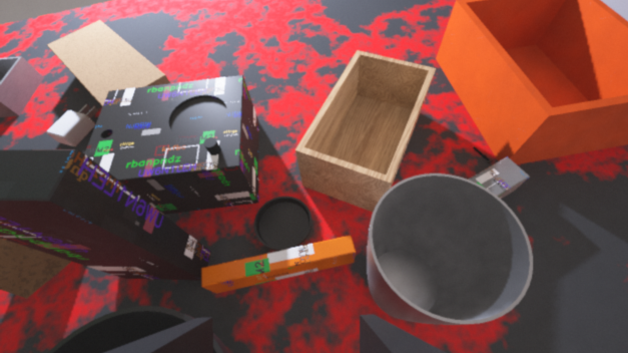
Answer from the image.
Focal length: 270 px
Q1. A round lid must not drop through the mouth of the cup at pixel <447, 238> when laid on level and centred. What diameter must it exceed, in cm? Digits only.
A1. 7.8

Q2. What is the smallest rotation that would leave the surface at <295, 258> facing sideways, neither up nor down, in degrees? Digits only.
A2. 90

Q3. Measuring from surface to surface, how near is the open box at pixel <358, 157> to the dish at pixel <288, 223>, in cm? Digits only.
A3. 2.0

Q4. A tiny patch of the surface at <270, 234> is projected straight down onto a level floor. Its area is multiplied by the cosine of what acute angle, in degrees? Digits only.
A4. 0

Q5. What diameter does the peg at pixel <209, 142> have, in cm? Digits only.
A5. 1.1

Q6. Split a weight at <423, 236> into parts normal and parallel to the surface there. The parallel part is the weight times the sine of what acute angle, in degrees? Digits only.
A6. 84

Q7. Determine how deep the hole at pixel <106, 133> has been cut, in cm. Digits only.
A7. 0.6

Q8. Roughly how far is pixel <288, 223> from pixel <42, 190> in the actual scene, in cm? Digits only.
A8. 17.9

